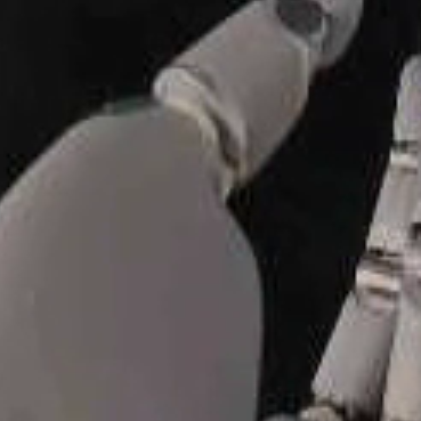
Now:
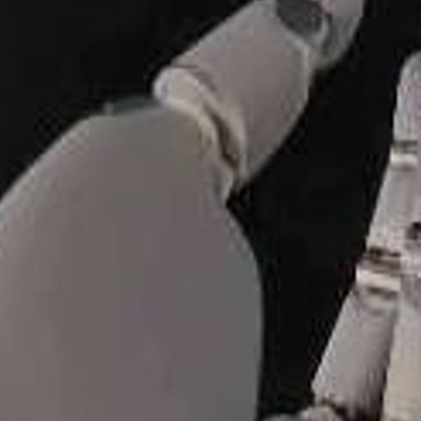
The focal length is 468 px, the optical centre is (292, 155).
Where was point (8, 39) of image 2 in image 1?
[10, 11]
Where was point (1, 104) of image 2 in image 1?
[1, 75]
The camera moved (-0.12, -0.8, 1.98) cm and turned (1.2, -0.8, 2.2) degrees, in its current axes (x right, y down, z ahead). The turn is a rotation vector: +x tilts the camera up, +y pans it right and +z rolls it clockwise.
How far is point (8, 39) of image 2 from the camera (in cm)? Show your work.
In image 1: (10, 11)
Lens distortion: too large to triangulate
Estimated depth: about 86.6 cm
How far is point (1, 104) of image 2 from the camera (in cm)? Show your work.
In image 1: (1, 75)
Lens distortion: too large to triangulate
Estimated depth: about 82.3 cm
